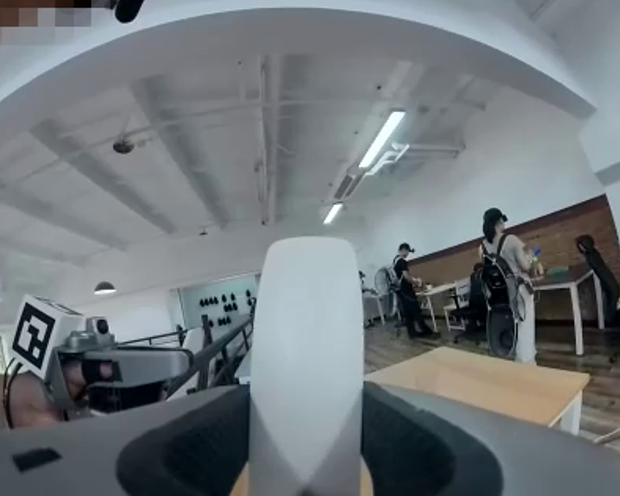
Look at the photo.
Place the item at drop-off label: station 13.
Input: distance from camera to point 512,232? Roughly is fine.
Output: 2.7 metres
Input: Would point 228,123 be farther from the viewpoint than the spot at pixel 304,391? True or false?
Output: true
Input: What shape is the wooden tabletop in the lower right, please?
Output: The wooden tabletop is rectangular.
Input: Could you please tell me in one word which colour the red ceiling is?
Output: White
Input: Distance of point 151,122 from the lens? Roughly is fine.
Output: 2.3 metres
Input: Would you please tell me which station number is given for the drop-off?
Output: The drop-off is given as station 13.
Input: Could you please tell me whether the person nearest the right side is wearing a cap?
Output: Yes, that person is wearing a dark cap.
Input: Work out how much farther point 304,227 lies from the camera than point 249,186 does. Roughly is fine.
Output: 1.9 metres
